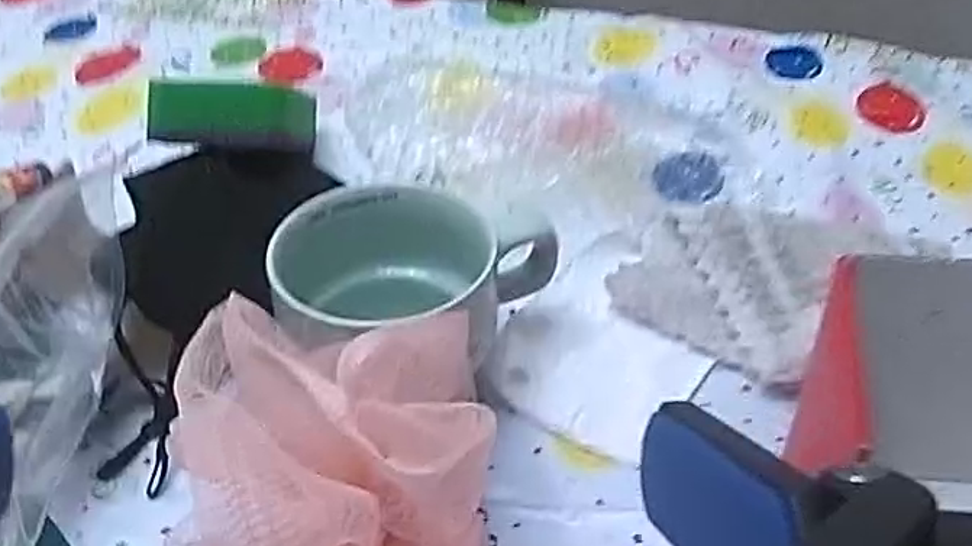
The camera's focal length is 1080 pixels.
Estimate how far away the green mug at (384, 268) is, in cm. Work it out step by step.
Real span ≈ 11.1 cm
Opposite edges: (267, 256), (542, 286)
Span in pixels = √((542 - 267)² + (286 - 256)²) = 277 px
Distance from the camera = focal length × real span / span in pixels = 1080 × 11.1 / 277 = 43.3 cm
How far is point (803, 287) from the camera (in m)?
0.440
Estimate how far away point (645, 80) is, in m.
0.616
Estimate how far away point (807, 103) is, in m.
0.583
